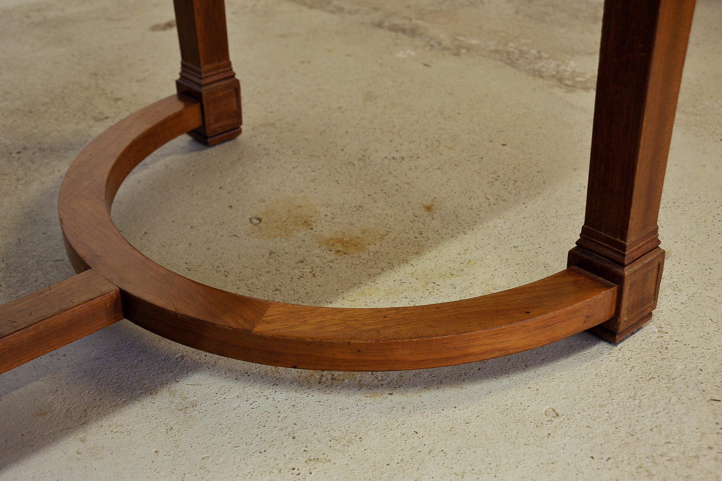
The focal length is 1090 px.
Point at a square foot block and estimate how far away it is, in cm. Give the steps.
Pixel: (627, 283)
Endpoints: (577, 246), (655, 307)
Apparent size = √((655 − 577)² + (307 − 246)²) = 99 px
Real size ≈ 9.5 cm
Depth = focal length × real size / apparent size = 1090 × 9.5 / 99 = 104.6 cm
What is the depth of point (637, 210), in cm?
100.4
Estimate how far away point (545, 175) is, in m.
1.378
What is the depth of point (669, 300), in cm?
112.0
